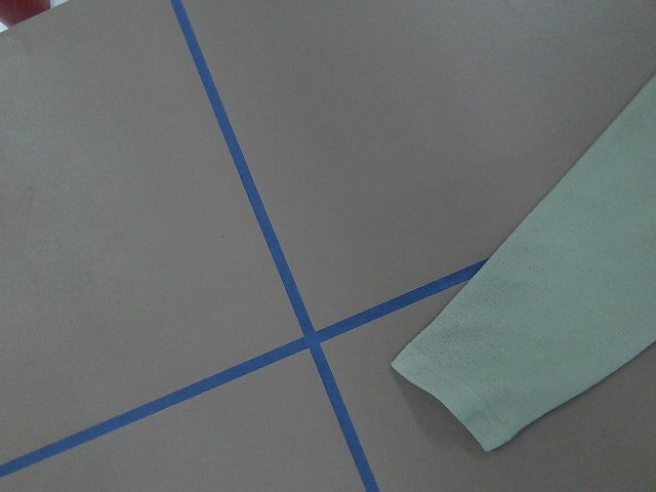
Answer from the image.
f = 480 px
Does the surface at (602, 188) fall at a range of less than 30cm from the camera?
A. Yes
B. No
B
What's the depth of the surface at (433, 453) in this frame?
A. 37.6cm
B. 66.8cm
A
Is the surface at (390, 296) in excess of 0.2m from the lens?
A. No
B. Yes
B
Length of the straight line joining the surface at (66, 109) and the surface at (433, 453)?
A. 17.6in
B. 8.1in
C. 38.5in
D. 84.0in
A
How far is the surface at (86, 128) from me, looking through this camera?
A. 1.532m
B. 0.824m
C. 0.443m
C
